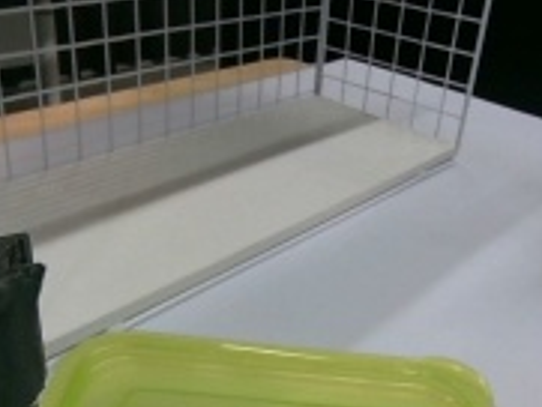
(1) What is the distance between the camera and the point at column 495, row 261? Roughly is fine.
Solution: approx. 406 mm
(2) Check: the point at column 145, row 234 nearer than 200 mm to camera?
Solution: no
(3) How far is it from the point at column 229, row 94 over to the point at column 363, row 193? Roughly is fine.
Solution: approx. 250 mm
(4) Is the point at column 229, row 94 set back farther from the camera than the point at column 372, row 127?
Solution: yes
(5) Who's farther from the camera here, the point at column 402, row 181 or the point at column 375, row 360?
Solution: the point at column 402, row 181
(6) Give me the range from the camera to the point at column 363, row 193. Roughly is fine.
Solution: approx. 451 mm
